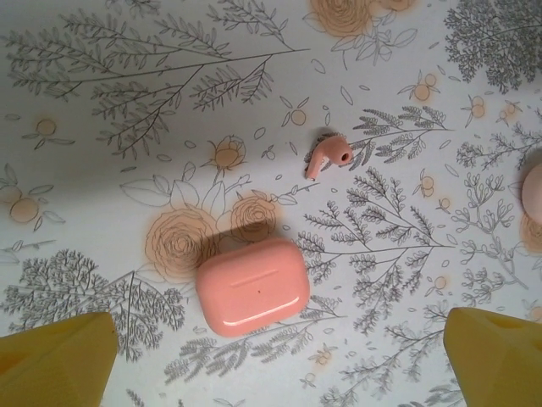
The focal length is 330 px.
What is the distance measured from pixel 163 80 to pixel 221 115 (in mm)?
35

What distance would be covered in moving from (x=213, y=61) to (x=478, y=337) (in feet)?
0.57

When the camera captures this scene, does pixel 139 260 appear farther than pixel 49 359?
Yes

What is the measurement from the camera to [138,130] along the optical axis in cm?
17.3

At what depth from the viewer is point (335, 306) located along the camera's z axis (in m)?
0.21

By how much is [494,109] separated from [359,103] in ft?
0.36

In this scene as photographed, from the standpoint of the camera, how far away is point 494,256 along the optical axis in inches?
9.37

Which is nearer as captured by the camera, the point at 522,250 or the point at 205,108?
the point at 205,108

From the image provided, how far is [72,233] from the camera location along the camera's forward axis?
166mm

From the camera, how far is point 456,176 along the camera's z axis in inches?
8.95

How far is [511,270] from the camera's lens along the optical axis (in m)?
0.24

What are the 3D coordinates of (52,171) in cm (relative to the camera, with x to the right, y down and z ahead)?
(-11.1, -1.6, 16.3)

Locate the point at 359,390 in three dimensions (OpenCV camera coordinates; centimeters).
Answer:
(5.5, 12.1, 21.2)

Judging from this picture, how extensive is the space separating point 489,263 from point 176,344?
22.0 centimetres

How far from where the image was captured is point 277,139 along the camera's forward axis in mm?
193

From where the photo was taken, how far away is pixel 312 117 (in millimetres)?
198

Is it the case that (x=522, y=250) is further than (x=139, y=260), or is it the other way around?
(x=522, y=250)

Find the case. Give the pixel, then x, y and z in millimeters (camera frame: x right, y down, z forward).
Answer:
(251, 287), at (-11, 43, 170)
